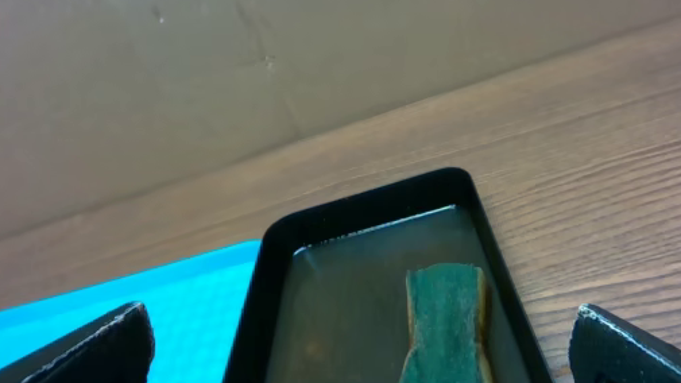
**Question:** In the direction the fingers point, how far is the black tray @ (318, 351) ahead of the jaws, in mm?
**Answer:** Approx. 156 mm.

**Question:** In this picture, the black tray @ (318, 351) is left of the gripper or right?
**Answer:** The answer is left.

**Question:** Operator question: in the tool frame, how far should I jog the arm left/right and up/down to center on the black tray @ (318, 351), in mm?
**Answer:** It's 29 mm to the left and 177 mm down.

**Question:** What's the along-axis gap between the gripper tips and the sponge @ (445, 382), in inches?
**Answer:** I'd say 3.5 in.

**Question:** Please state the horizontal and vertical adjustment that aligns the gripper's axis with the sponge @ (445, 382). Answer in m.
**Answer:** In the gripper frame, pointing the fingers straight at the sponge @ (445, 382) calls for a shift of 0.045 m to the right and 0.125 m down.

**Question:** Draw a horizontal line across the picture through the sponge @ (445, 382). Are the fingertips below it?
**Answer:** No.

